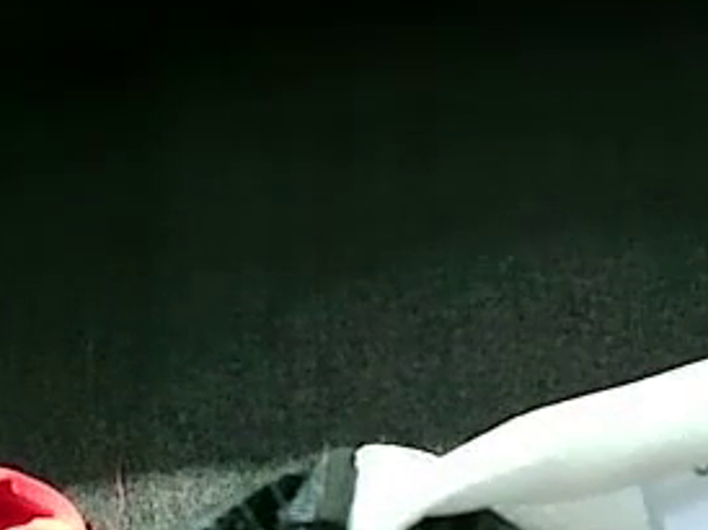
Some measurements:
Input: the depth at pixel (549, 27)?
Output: 13.5 in
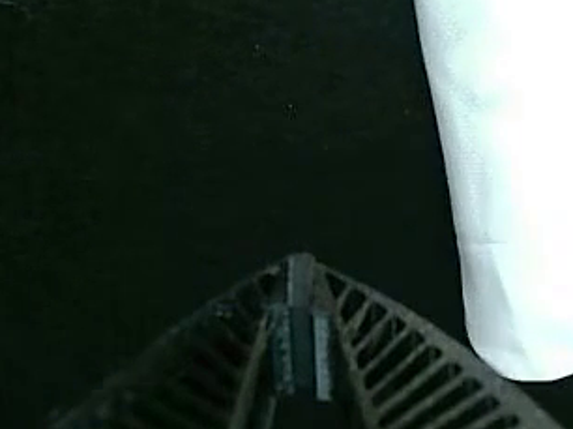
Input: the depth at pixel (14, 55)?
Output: 8.5 in
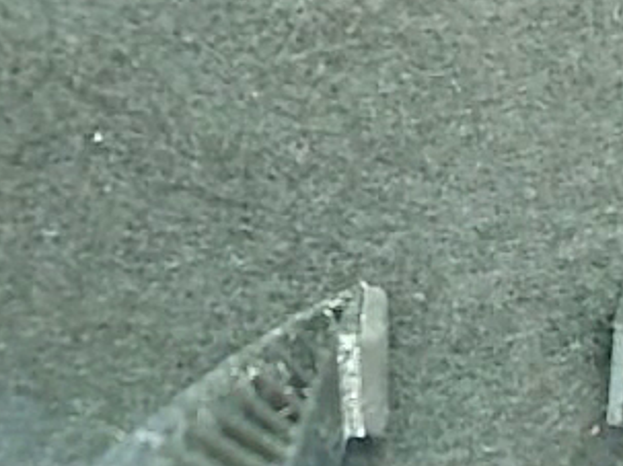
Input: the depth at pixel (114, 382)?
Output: 5.7 in
